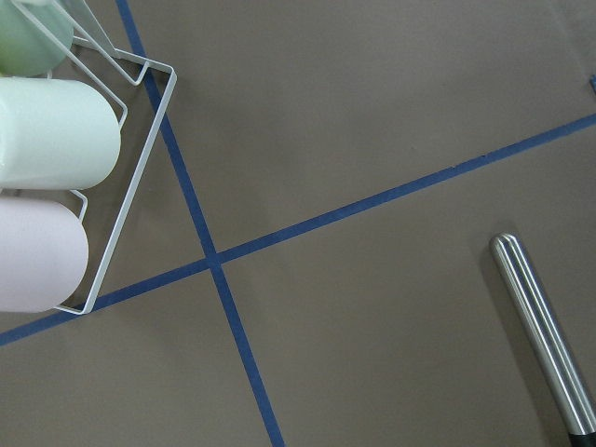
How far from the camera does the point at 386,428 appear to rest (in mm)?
363

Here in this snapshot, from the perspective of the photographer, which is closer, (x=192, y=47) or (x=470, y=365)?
(x=470, y=365)

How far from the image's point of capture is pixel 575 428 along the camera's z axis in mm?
352

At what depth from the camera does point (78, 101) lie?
26.8 centimetres

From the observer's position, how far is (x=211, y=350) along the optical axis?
36.4 centimetres

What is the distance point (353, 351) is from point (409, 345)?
49mm

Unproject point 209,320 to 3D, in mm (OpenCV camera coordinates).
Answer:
(-76, 80, 368)

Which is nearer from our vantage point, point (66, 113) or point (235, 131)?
point (66, 113)

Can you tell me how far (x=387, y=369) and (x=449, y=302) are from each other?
0.080 m

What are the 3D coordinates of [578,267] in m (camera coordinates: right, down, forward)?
(0.254, 0.038, 0.391)

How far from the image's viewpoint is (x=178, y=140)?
38.8 centimetres

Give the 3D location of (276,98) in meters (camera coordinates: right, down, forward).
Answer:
(-0.021, -0.118, 0.398)

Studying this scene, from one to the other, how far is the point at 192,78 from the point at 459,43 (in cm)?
25.6

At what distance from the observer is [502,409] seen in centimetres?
37.0

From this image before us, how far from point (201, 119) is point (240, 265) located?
137 mm

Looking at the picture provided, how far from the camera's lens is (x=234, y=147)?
1.279 ft

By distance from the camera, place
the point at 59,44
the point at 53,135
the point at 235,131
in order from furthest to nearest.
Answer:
the point at 235,131 → the point at 59,44 → the point at 53,135

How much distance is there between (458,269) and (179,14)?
0.348 m

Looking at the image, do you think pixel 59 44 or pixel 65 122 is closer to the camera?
pixel 65 122

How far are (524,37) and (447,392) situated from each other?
0.343 metres

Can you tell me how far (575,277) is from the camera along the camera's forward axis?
0.389 m

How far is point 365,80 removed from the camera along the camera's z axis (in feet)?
1.331

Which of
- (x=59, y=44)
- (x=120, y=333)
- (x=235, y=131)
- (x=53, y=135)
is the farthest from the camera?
(x=235, y=131)
